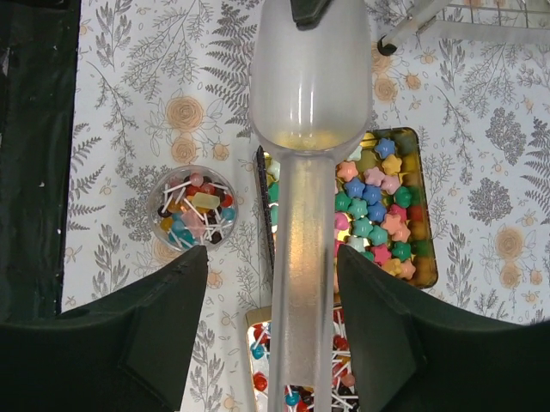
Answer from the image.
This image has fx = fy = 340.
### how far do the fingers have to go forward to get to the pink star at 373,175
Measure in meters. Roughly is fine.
0.19 m

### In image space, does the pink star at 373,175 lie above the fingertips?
Yes

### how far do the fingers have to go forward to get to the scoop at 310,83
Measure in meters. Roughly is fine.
0.07 m

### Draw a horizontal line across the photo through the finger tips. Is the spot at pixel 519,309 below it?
Yes

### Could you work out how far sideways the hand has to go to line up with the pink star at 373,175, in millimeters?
110 mm right

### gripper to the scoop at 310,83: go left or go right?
Right

